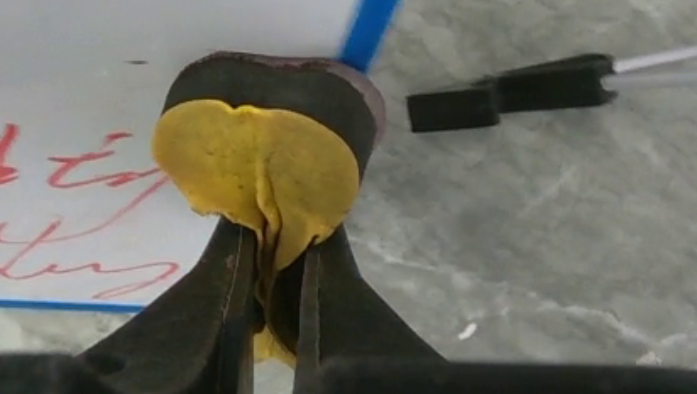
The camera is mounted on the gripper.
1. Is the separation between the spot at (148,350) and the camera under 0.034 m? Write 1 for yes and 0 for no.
0
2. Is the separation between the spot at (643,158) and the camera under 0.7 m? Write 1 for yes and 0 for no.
1
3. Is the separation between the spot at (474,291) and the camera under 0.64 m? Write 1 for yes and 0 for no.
1
